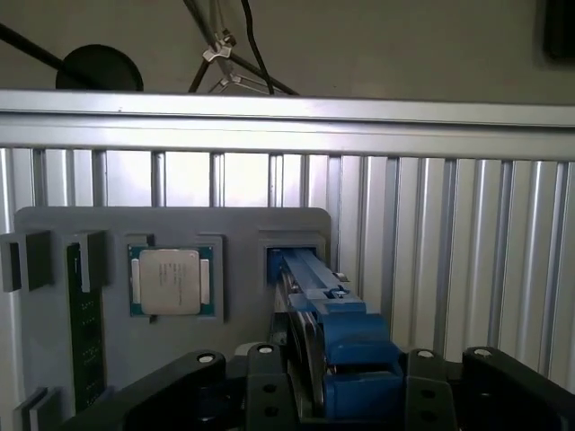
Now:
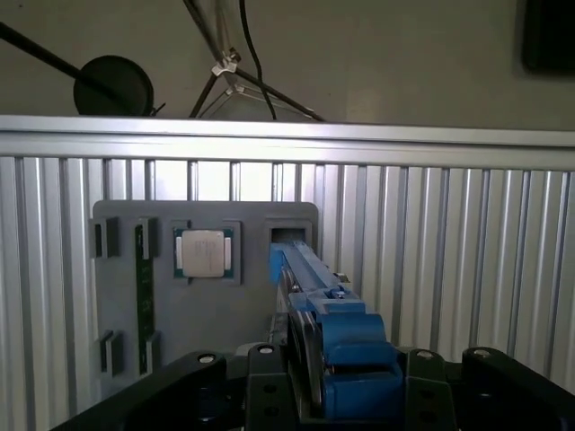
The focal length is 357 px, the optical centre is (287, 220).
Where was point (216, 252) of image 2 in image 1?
[188, 280]
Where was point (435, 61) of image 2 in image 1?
[449, 50]
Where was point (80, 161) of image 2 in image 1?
[3, 152]
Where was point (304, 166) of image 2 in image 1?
[312, 158]
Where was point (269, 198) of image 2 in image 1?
[264, 203]
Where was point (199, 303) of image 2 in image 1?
[166, 350]
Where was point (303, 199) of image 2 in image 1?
[311, 204]
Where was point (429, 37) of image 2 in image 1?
[442, 24]
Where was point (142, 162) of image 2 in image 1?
[88, 153]
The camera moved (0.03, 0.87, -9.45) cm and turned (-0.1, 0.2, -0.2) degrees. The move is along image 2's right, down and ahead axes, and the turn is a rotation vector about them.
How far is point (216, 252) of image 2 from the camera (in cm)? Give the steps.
Match in image 1: (188, 280)
Lens distortion: small
Without the rotation = (188, 280) rotated by (0.1, -0.2, 0.2) degrees = (186, 279)
Parallax in x = 186 - 216 = -30 px
Pixels from centre = 186 - 287 = -101 px
Depth = (focal length * move right - pixels from centre * move ahead) / parallax = (357 * 0.03 - (-101) * (-9.45)) / (-30) = (10.71 - 954.45) / (-30) = -943.74 / (-30) = 31.5 cm
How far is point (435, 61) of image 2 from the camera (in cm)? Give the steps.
Match in image 1: (449, 50)
Lens distortion: small
Without the rotation = (449, 50) rotated by (0.1, -0.2, 0.2) degrees = (448, 50)
Parallax in x = 448 - 435 = 13 px
Pixels from centre = 448 - 287 = 161 px
Depth = (focal length * move right - pixels from centre * move ahead) / parallax = (357 * 0.03 - 161 * (-9.45)) / 13 = (10.71 - (-1521.45)) / 13 = 1532.16 / 13 = 117.9 cm
